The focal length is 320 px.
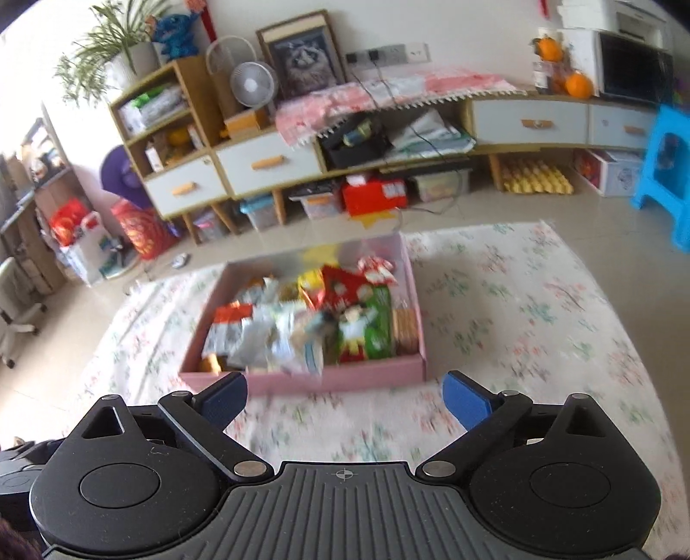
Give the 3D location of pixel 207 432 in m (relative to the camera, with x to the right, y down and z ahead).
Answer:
(-0.034, 0.033, 0.069)

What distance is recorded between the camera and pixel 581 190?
100.2 centimetres

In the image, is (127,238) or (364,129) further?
(127,238)

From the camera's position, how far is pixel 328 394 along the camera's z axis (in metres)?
0.30

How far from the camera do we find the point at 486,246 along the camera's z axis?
1.336 ft

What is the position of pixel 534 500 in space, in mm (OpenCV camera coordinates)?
(34, 36, 42)

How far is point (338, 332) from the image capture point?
30.7 centimetres

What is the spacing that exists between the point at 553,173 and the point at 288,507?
4.690 feet

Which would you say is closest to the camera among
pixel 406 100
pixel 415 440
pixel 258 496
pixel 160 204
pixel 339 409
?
pixel 258 496

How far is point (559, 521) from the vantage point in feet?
0.12

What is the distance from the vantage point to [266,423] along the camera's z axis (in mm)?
291

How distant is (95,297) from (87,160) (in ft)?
2.62

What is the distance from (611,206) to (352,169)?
3.352 ft

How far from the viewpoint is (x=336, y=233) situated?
1142mm

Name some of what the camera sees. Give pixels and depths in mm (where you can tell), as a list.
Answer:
- green packet (380, 328): 295 mm
- long low white-drawered wooden cabinet (268, 164): 1052 mm
- blue plastic stool (664, 172)

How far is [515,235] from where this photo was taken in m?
0.41

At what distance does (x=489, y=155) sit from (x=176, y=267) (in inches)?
52.69

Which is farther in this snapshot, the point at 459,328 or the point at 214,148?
the point at 214,148
